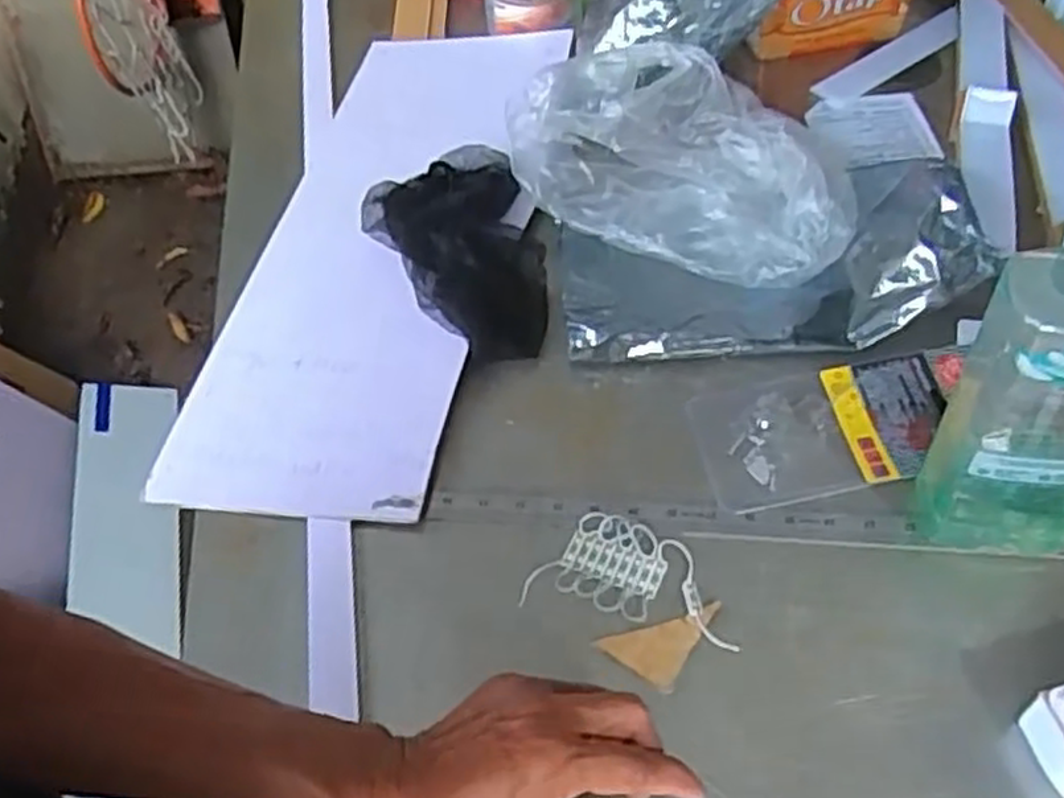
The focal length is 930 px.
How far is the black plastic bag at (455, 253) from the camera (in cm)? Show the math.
Edges: (445, 154), (531, 359)
Physical size: about 18.1 cm
Size in pixels = sqrt((531 - 445)^2 + (359 - 154)^2) = 222 px
Depth = focal length * physical size / size in pixels = 930 * 18.1 / 222 = 75.8 cm
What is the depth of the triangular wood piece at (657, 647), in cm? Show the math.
Edges: (596, 647), (719, 607)
Physical size: about 7.7 cm
Size in pixels = sqrt((719 - 596)^2 + (647 - 607)^2) = 129 px
Depth = focal length * physical size / size in pixels = 930 * 7.7 / 129 = 55.5 cm
